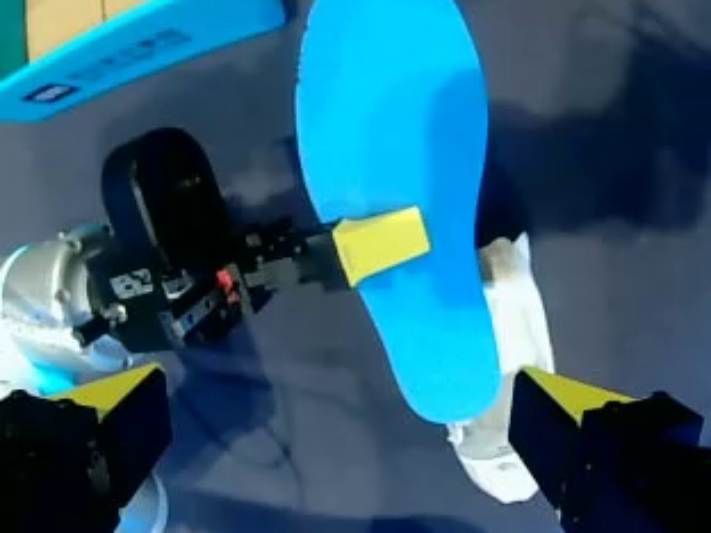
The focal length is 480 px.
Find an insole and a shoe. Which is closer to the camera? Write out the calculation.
Insole: at (397, 165), depth ≈ 21.4 cm
Shoe: at (513, 315), depth ≈ 37.2 cm
Compare the depths: 21.4 < 37.2
Closer to the camera: insole
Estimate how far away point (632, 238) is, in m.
0.402
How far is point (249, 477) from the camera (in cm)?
51.9
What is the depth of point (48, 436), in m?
0.063
